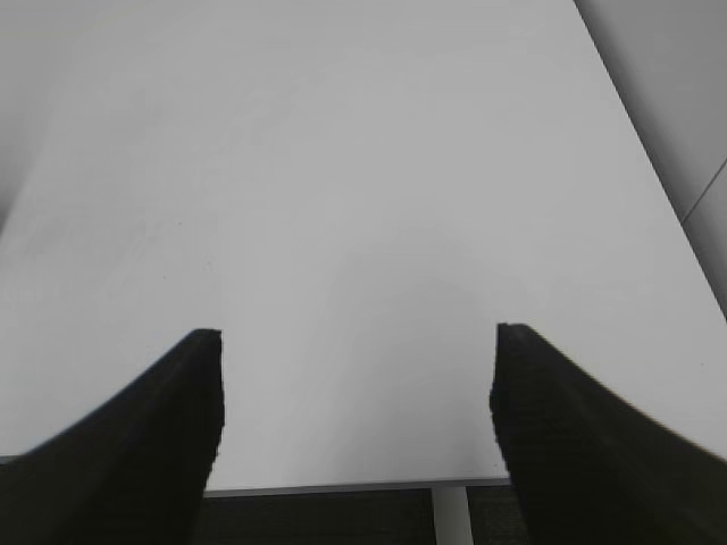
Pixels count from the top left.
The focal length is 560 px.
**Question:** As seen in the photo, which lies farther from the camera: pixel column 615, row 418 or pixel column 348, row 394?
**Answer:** Pixel column 348, row 394.

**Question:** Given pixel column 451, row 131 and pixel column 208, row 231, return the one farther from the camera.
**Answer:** Pixel column 451, row 131.

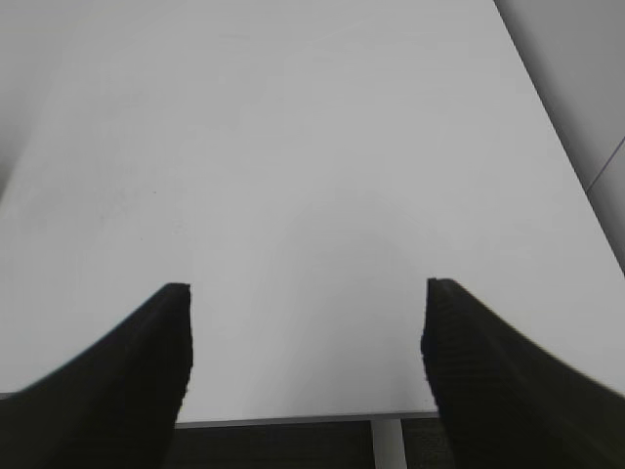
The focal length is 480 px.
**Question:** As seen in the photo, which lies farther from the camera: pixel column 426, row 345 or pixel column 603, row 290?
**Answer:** Pixel column 603, row 290.

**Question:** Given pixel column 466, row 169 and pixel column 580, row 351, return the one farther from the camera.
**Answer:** Pixel column 466, row 169.

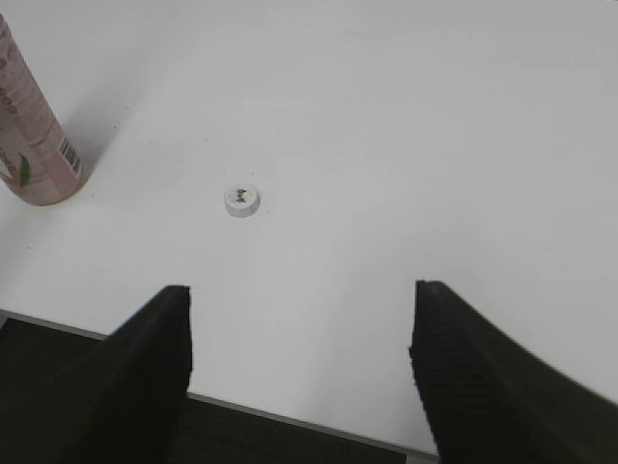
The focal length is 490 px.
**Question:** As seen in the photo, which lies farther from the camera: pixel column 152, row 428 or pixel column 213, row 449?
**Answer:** Pixel column 213, row 449.

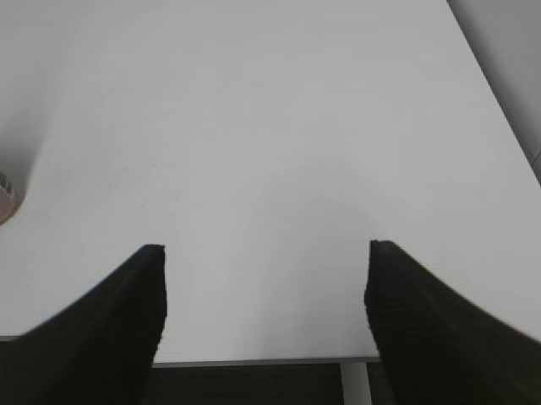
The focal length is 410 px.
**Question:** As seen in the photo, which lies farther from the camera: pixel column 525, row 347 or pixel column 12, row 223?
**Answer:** Pixel column 12, row 223.

